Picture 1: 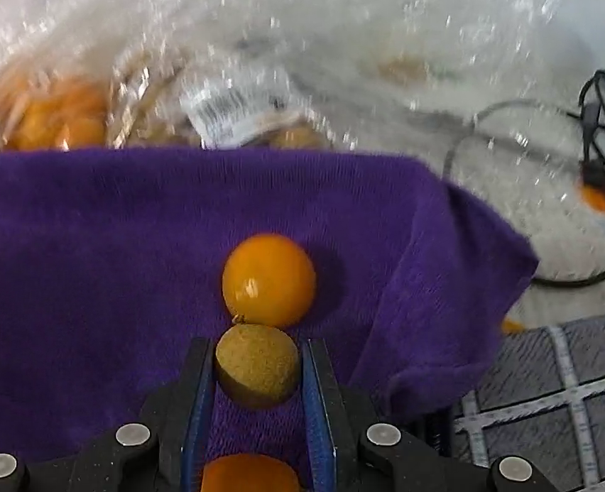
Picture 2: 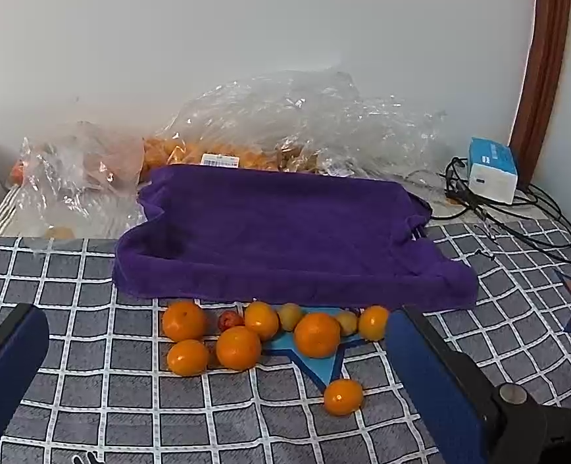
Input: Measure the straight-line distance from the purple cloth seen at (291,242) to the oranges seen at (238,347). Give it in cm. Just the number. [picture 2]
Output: 18.5
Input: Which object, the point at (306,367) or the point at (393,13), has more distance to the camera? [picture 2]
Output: point at (393,13)
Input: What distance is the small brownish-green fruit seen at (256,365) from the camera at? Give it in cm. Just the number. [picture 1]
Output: 10.6
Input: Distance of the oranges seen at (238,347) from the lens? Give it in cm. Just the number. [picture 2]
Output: 33.0
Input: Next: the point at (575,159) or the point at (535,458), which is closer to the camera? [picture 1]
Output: point at (535,458)
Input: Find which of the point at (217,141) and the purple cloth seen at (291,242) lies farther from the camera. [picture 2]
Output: point at (217,141)
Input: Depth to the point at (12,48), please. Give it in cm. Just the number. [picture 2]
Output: 50.7
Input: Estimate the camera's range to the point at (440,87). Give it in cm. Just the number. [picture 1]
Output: 23.4
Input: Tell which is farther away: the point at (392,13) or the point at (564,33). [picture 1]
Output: point at (564,33)
